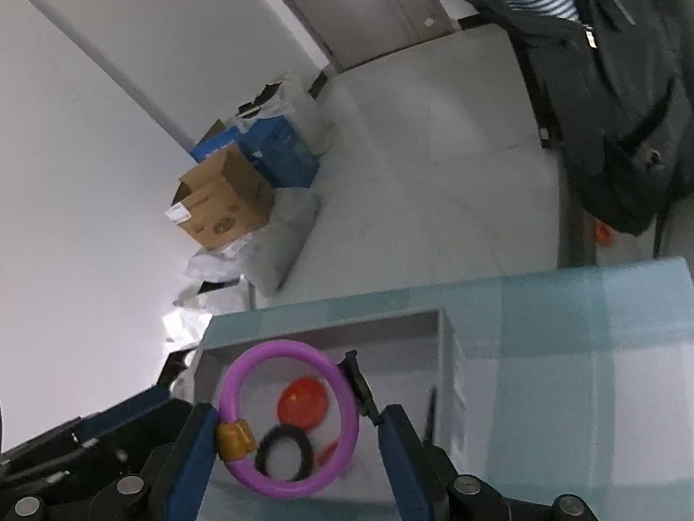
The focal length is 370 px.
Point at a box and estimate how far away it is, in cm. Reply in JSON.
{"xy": [222, 201], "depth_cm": 103.8}
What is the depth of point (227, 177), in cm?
99.3
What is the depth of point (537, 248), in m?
0.663
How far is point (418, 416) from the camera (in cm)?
21.0
